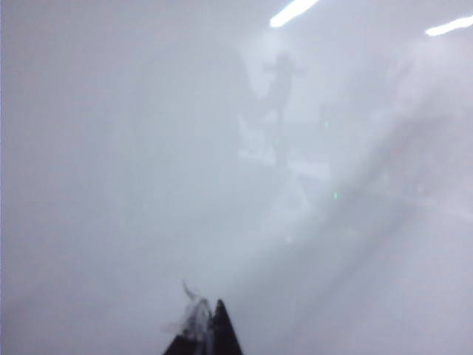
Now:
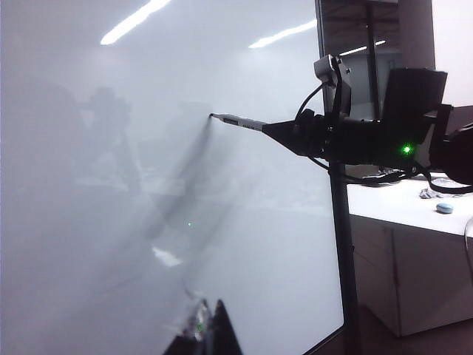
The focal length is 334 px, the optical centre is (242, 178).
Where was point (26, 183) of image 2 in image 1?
[215, 95]
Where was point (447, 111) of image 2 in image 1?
moved
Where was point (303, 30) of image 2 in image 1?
out of view
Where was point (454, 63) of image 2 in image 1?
out of view
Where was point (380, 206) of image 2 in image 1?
out of view
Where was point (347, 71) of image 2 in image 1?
out of view
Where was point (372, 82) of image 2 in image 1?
out of view
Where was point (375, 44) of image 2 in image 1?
out of view
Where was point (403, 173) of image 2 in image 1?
moved
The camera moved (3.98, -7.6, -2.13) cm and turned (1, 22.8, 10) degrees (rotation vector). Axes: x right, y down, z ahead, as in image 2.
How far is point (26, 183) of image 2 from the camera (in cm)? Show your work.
In image 1: (215, 95)
Lens distortion: small
Corrected for the turn = (215, 95) rotated by (-1, -22.8, -10) degrees = (54, 110)
Shift in y = 110 - 183 = -73 px
Pixels from centre = 110 - 178 = -68 px
Depth = (focal length * move down - pixels from centre * move ahead) / shift = (334 * (-7.6) - (-68) * (-2.13)) / (-73) = (-2538.4 - 144.84) / (-73) = -2683.24 / (-73) = 36.8 cm
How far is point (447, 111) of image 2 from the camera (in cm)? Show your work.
In image 1: it moved, so can't triangulate
Estimated depth ≈ 35.7 cm
